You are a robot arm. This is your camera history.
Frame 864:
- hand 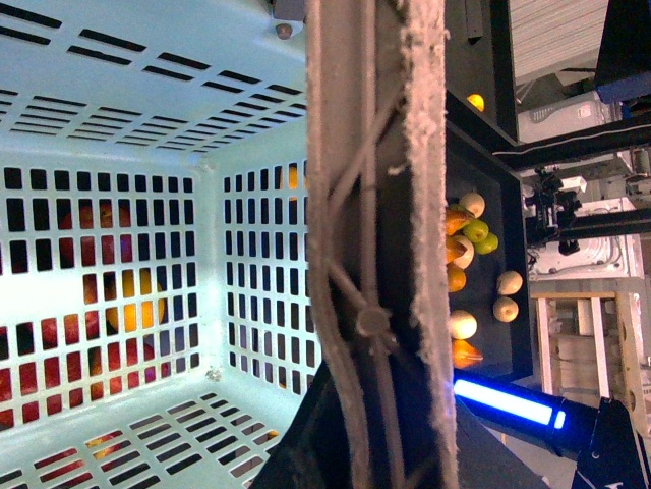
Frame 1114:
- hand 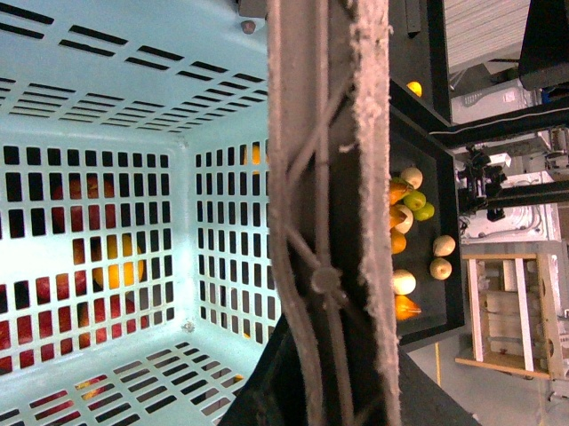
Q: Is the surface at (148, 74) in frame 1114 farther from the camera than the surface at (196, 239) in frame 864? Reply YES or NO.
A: NO
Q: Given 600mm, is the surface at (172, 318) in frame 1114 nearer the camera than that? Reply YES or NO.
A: YES
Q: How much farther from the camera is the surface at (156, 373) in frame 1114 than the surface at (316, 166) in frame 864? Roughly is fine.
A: 224mm
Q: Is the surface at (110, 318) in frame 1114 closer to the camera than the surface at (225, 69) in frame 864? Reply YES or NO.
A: NO
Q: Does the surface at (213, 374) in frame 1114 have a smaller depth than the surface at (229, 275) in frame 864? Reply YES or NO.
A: YES
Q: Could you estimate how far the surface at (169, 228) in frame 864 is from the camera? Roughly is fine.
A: 355mm
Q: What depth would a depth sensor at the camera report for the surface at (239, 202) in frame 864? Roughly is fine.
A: 353mm
